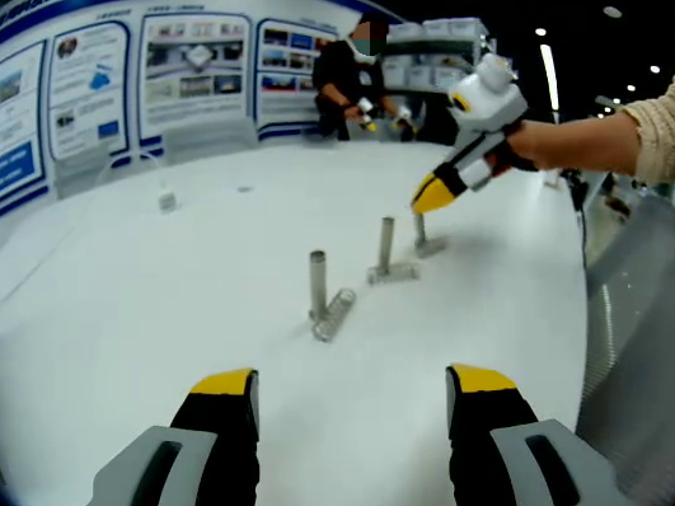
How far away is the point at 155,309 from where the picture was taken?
0.668 feet

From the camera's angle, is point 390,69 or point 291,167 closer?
point 291,167

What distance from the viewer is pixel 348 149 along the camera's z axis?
3.571 ft

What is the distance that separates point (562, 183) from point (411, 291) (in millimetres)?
1257

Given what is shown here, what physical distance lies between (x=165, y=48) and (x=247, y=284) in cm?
217.0

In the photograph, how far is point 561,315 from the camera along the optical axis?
0.198 metres

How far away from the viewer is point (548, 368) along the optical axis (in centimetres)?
14.9

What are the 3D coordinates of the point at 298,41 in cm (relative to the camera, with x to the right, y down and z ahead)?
(-39.0, -196.2, 192.4)

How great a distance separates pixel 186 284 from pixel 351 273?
0.169 m

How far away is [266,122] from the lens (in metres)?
2.143

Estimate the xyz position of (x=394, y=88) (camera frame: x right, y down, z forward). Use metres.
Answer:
(0.573, -1.678, 2.340)

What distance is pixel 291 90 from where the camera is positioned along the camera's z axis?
2154mm

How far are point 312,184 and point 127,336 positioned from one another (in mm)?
458

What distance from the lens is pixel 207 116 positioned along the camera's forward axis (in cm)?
176.2

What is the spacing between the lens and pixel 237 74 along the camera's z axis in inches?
68.73

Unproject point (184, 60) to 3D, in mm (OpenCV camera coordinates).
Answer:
(-1171, -1429, 1397)

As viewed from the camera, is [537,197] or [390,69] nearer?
[537,197]

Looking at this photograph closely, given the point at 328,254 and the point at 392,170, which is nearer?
the point at 328,254

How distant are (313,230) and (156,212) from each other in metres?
0.309

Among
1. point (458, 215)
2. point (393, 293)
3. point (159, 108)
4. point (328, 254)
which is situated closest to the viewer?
point (393, 293)

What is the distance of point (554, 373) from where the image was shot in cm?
14.3

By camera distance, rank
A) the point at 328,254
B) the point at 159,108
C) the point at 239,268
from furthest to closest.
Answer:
the point at 159,108 → the point at 328,254 → the point at 239,268

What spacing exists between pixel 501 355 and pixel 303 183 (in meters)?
0.501
